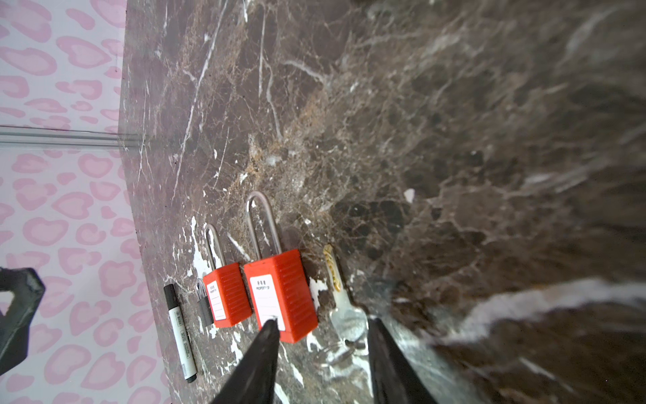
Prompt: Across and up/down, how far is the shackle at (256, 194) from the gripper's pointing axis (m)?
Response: 0.040 to the left, then 0.027 up

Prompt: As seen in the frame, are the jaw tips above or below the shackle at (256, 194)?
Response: below

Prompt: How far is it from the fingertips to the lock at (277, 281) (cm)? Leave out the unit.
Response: 4.1

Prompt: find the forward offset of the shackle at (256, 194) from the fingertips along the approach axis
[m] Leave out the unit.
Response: 0.071

